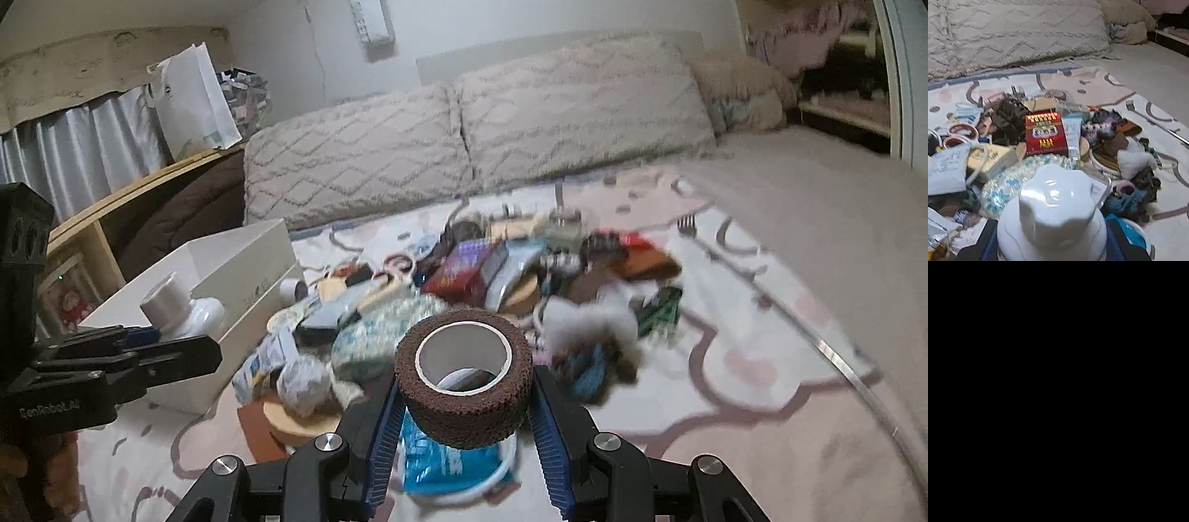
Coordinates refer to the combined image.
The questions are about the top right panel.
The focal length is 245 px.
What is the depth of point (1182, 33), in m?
1.188
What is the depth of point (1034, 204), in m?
0.085
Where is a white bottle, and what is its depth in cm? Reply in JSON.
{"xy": [1052, 228], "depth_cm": 8.1}
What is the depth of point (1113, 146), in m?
0.376
